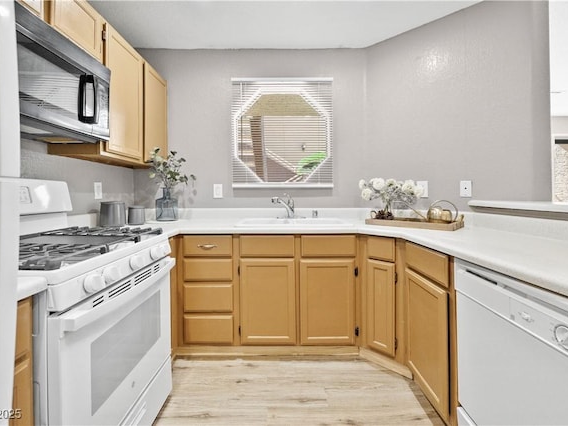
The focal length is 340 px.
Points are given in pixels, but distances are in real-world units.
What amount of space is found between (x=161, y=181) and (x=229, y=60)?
1.15m

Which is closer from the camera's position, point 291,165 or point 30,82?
point 30,82

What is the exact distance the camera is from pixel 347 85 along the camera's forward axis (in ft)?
9.13

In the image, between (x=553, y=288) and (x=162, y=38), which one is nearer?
(x=553, y=288)

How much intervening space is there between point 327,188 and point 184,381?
1738 mm

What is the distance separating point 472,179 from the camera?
2236 millimetres

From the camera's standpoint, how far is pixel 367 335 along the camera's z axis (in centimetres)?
216

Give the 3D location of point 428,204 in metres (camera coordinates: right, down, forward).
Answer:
(1.06, -0.06, 2.47)

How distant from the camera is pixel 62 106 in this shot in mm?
1421

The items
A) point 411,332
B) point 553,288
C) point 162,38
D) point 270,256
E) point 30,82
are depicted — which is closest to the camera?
point 553,288

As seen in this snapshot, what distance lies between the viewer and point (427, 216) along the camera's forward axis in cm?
216

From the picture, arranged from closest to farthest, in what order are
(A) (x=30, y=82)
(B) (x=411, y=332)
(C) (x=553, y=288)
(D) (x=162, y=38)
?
(C) (x=553, y=288) < (A) (x=30, y=82) < (B) (x=411, y=332) < (D) (x=162, y=38)

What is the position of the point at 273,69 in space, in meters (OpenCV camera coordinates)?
(-0.09, -1.19, 2.79)

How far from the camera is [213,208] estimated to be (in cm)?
281

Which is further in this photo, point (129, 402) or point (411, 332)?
point (411, 332)

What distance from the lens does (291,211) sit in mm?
2676

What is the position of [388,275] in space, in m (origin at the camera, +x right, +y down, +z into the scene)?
(0.63, 0.37, 2.01)

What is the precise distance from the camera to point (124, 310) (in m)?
1.29

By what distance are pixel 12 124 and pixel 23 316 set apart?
0.55m

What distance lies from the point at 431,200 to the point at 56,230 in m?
2.34

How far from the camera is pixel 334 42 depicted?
2653mm

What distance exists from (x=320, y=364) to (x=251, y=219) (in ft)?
3.83

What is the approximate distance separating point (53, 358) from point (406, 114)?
8.29 feet
